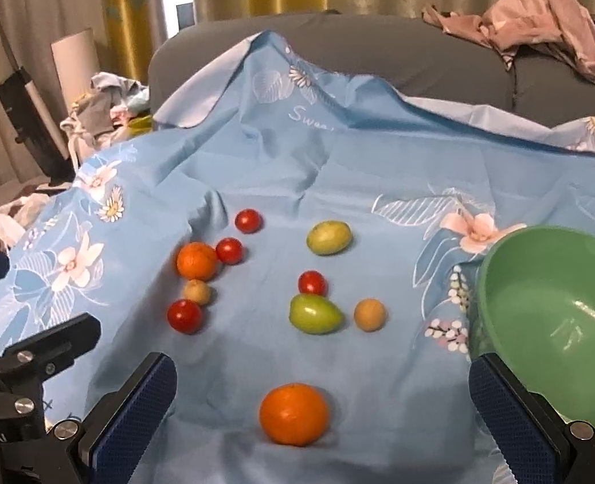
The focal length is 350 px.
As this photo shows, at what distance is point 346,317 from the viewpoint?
0.995 ft

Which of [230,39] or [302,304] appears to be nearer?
[302,304]

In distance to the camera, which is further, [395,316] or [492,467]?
[395,316]

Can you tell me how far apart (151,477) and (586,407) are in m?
0.340

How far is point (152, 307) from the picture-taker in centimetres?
30.2

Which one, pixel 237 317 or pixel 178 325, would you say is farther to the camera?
pixel 237 317

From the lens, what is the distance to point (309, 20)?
60.7 cm

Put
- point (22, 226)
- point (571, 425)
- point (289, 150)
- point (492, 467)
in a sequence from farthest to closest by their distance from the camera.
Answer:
point (22, 226) > point (289, 150) > point (492, 467) > point (571, 425)

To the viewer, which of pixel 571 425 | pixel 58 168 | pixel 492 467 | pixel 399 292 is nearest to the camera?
pixel 571 425

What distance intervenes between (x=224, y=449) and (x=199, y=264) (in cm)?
18.6

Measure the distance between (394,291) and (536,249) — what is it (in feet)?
0.462

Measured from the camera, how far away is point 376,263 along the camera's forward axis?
13.78 inches

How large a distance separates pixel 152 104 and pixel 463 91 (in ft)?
2.147

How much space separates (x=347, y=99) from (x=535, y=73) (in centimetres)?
37.0

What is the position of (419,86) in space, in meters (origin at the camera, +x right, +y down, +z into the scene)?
(0.213, -0.281, 0.563)

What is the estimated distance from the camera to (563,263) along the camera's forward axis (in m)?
0.261

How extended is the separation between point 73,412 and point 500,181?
0.576 m

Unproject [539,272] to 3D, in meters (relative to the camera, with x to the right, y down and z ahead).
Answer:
(0.223, 0.027, 0.271)

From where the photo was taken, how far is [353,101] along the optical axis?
1.870 feet

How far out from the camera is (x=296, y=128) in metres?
0.607

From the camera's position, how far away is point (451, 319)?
25.1cm

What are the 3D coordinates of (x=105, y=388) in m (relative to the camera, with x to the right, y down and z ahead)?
(-0.153, 0.113, 0.232)

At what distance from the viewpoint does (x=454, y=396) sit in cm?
20.4
